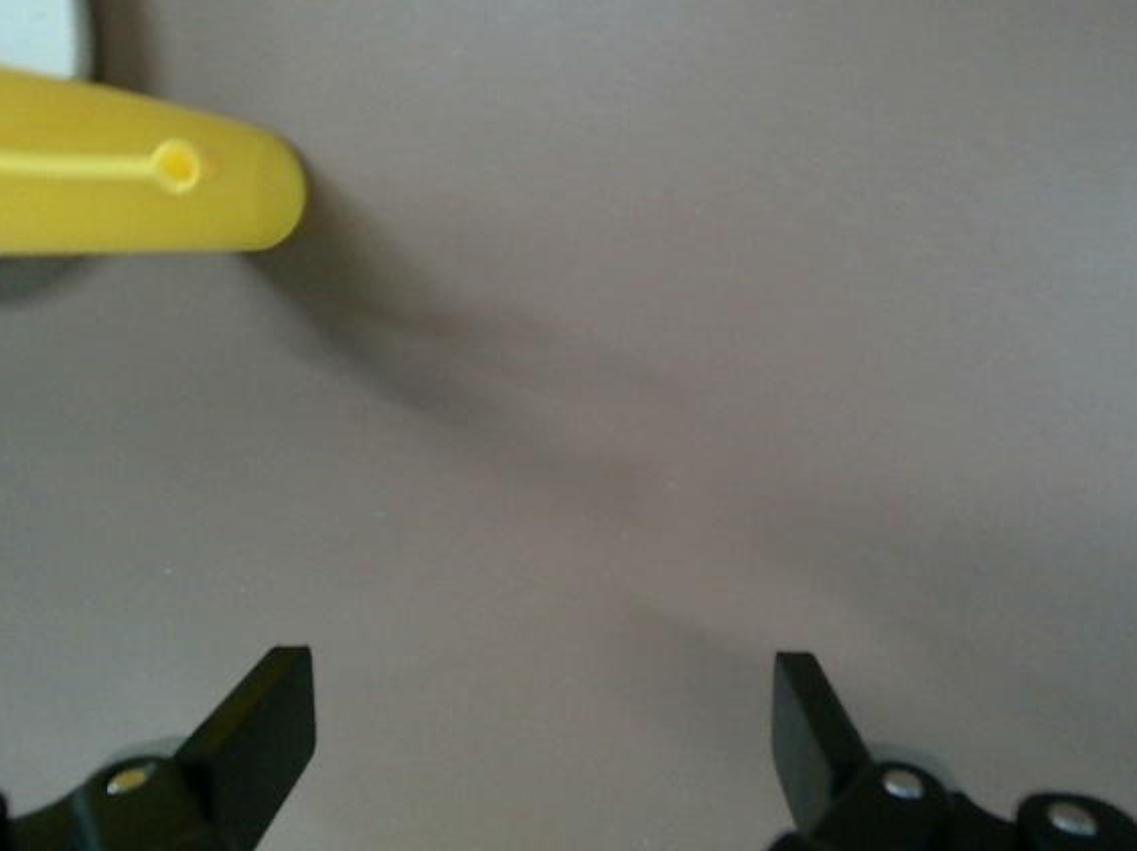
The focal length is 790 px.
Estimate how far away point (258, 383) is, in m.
0.319
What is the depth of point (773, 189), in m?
0.270
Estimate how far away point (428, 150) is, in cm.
28.9
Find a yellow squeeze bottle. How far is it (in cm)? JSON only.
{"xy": [63, 167], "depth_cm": 20.0}
